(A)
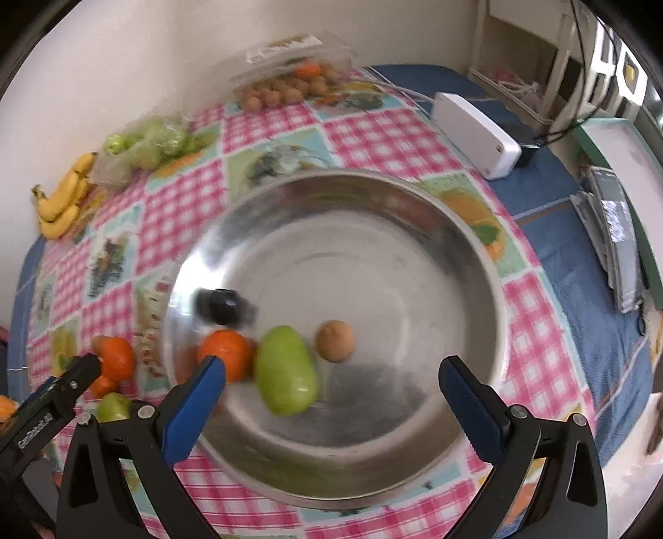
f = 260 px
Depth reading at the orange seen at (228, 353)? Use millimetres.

About 147 mm.

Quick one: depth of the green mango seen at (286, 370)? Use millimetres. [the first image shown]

About 135 mm.

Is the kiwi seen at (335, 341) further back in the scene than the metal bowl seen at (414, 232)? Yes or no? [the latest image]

No.

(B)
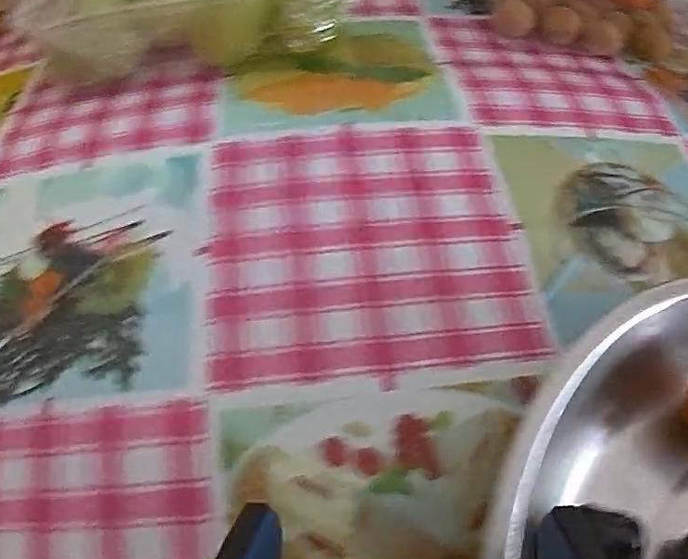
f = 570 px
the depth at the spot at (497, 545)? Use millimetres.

About 127 mm.

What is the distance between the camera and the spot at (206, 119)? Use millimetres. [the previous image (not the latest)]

About 323 mm.

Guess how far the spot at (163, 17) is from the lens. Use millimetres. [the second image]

About 254 mm.

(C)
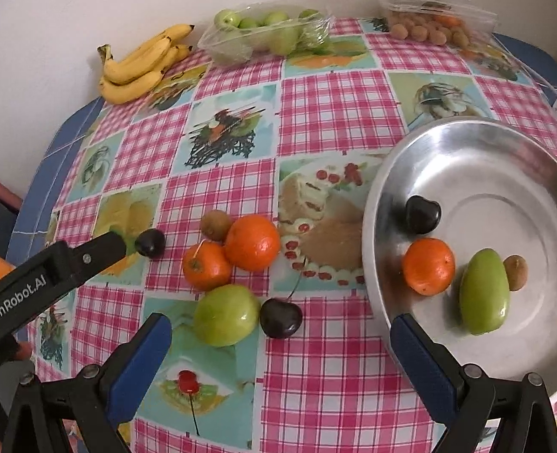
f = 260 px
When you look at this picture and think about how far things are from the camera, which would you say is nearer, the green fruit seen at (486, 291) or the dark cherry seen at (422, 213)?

The green fruit.

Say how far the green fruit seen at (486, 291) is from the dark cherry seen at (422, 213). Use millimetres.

About 69 mm.

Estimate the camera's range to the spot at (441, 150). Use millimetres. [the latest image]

About 178 mm.

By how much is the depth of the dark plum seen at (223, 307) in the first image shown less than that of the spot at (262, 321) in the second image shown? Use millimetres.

35 mm.

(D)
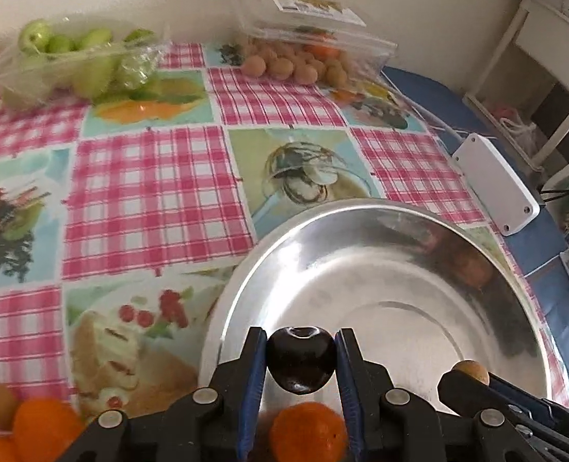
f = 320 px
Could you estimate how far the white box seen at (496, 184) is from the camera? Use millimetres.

About 285 mm.

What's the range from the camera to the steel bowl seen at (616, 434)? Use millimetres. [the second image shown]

About 173 mm.

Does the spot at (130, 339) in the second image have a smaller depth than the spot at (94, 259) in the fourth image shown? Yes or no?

No.

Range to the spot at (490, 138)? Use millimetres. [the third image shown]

About 163 mm.

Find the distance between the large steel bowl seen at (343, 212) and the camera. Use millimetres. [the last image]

About 190 mm.

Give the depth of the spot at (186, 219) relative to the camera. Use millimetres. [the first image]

About 232 mm.

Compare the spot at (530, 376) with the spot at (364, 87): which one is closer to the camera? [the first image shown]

The spot at (530, 376).

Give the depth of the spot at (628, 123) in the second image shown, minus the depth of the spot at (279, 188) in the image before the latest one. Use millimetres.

54 mm.

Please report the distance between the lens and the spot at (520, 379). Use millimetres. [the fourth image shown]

About 166 mm.

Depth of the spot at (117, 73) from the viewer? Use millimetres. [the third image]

About 355 mm.

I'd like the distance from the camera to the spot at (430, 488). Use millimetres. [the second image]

About 168 mm.

